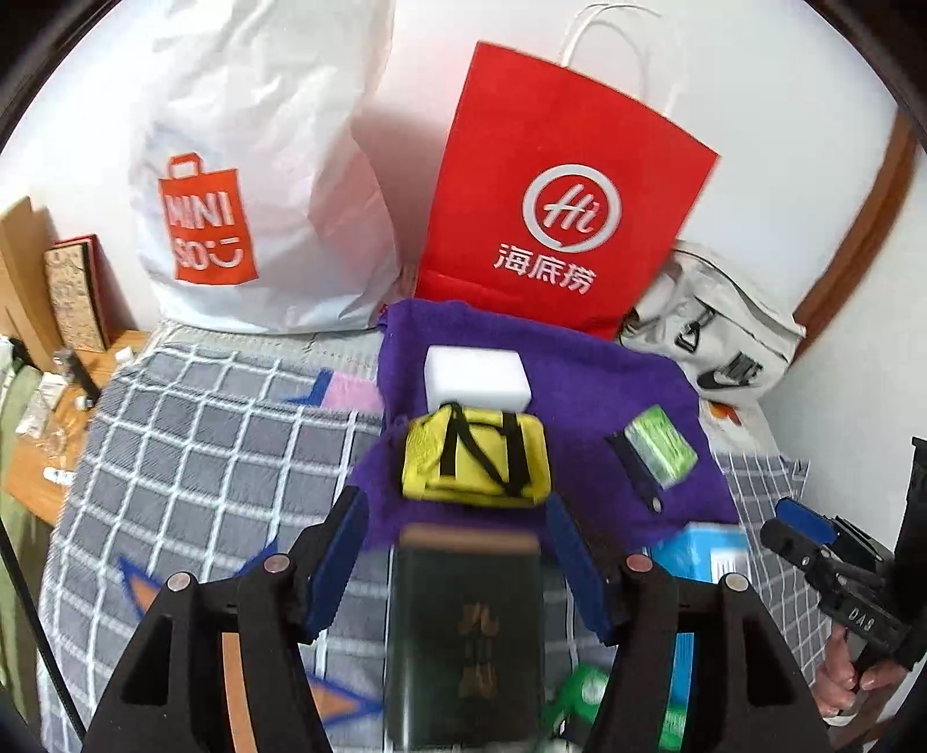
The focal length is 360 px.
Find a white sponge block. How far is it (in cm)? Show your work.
Position in the image: (478, 377)
Endpoints: (424, 379), (527, 379)
Apparent size = 527 − 424 = 103 px
Physical size ≈ 8.3 cm
Depth = focal length × physical size / apparent size = 360 × 8.3 / 103 = 29.0 cm
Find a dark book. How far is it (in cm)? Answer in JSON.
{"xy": [467, 638], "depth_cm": 14.3}
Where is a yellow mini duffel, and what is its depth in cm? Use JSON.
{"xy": [475, 458], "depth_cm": 24.3}
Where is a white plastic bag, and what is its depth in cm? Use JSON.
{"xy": [261, 163], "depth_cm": 14.6}
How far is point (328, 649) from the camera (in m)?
0.164
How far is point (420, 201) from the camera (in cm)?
34.0
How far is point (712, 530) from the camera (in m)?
0.218
